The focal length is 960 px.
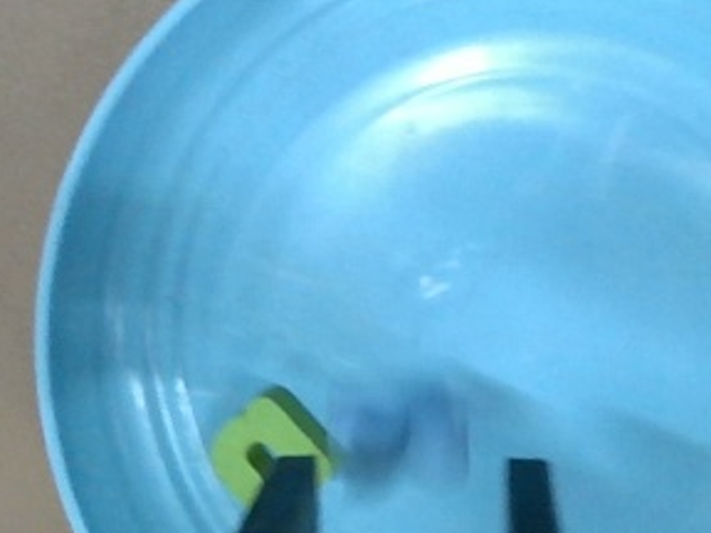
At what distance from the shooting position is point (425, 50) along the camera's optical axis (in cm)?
19.4

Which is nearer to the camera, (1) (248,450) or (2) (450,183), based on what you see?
(2) (450,183)

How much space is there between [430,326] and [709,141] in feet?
0.232

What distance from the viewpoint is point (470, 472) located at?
21.4 cm

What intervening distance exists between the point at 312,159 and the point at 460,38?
41mm

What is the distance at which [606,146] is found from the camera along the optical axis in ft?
0.628

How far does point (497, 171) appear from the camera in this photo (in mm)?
199

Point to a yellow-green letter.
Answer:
[270, 440]

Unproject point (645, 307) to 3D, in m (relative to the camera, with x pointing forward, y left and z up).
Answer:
(0.197, -0.061, -0.009)

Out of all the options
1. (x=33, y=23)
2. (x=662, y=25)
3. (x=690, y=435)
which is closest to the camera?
(x=662, y=25)

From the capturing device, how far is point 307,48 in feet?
0.647

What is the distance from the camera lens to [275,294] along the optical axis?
0.216 meters

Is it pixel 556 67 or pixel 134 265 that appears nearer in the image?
pixel 556 67

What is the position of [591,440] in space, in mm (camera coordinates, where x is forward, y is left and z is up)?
(205, -51, -37)

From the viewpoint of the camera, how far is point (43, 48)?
22.1cm

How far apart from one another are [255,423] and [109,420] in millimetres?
32

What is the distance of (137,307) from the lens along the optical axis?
21.7 centimetres

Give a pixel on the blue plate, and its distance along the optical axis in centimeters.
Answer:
(657, 77), 18.4 centimeters

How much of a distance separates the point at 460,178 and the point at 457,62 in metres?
0.024
